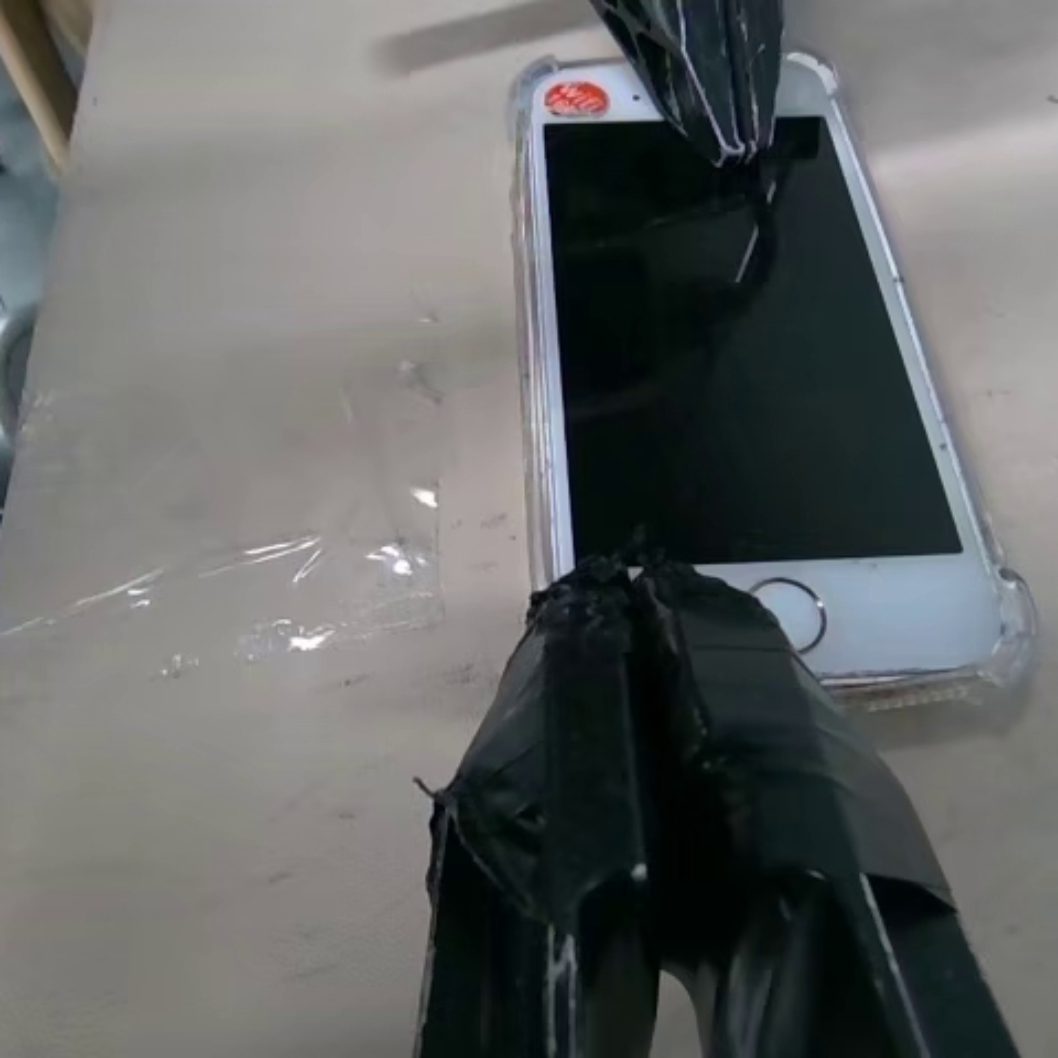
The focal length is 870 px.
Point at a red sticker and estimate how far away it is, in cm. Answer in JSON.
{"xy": [574, 100], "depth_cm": 15.7}
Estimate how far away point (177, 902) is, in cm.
10.3
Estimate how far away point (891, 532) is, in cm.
11.5
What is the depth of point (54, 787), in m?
0.111
